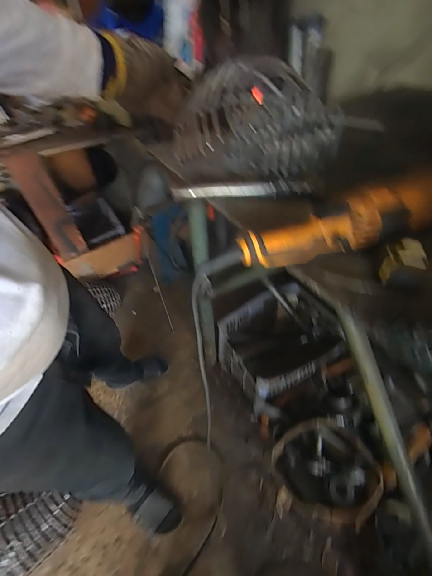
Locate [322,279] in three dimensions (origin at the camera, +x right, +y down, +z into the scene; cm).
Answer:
(11.7, -1.0, 29.9)

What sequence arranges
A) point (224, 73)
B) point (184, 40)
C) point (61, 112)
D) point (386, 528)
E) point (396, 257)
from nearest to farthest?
point (396, 257), point (224, 73), point (386, 528), point (184, 40), point (61, 112)

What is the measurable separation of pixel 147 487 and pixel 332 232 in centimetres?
93.5

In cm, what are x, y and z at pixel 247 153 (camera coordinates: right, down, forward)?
(6.1, -26.3, 53.0)

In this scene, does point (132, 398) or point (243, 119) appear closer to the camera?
point (243, 119)

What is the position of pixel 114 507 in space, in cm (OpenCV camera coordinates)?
(-31.9, 68.9, 85.0)

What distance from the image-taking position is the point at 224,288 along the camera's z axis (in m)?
0.654

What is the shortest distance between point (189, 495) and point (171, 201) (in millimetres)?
1196

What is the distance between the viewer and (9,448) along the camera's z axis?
1.204 ft

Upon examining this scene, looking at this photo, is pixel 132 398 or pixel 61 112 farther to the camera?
pixel 61 112

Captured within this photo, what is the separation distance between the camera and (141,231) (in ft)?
4.399

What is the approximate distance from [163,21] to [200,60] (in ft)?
0.722

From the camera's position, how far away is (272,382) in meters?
0.865

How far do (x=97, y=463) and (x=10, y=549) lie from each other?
56.6 cm

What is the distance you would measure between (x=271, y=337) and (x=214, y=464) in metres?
0.515

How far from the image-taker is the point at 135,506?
2.762 feet

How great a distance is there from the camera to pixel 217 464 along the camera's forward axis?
2.967 ft

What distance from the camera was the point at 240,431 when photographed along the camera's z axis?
3.336 feet

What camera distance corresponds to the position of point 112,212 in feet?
5.915

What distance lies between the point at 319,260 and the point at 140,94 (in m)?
0.410

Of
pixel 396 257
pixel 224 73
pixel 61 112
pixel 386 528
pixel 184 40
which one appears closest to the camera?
pixel 396 257

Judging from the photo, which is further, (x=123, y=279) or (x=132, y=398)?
(x=123, y=279)

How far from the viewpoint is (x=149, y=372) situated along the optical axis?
3.759ft
